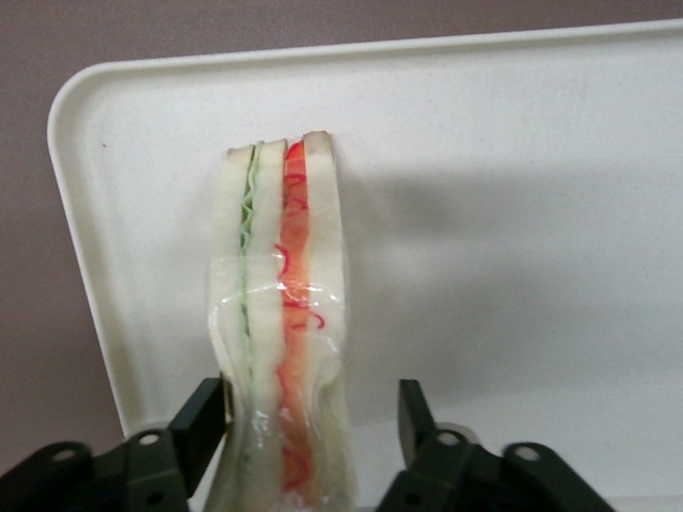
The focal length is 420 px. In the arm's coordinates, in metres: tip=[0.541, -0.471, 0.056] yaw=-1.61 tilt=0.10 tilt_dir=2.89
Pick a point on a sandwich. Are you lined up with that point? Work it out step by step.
Sandwich: pixel (283, 299)
Going straight down, the gripper lands at: (313, 394)
Error right in the image ≈ -0.008 m
Error up in the image ≈ 0.045 m
Image right, in the arm's axes = (cos(yaw), sin(yaw)) = (cos(-1.61), sin(-1.61)) = (-0.039, -0.999)
Image up, in the arm's axes = (-sin(yaw), cos(yaw)) = (0.999, -0.039)
Move = error right * image right + error up * image up = -0.008 * (-0.039, -0.999) + 0.045 * (0.999, -0.039) = (0.045, 0.006) m
Target = tip + move = (0.541, -0.471) + (0.045, 0.006) = (0.586, -0.465) m
Length of the move = sqrt(0.045^2 + 0.006^2) = 0.045 m
Lined up (within 0.02 m)? 0.045 >= 0.02, so no
